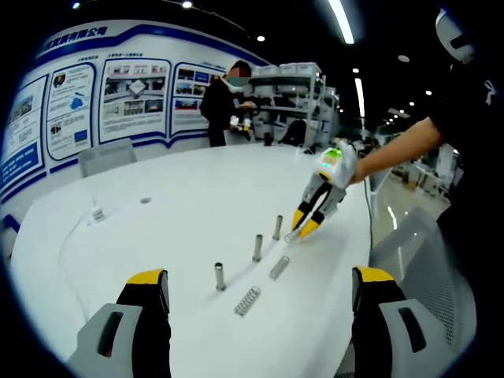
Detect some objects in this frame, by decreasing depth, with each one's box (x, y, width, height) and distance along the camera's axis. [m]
1. white storage bin: [324, 87, 11, 9], 2.625 m
2. black backpack: [280, 120, 26, 26], 2.274 m
3. white storage bin: [258, 65, 21, 11], 2.249 m
4. white storage bin: [280, 63, 16, 12], 2.029 m
5. white storage bin: [295, 62, 26, 14], 1.859 m
6. gray mesh chair: [224, 130, 31, 16], 1.513 m
7. metal cylindrical rod: [253, 235, 9, 27], 0.290 m
8. metal cylindrical rod: [215, 262, 11, 29], 0.221 m

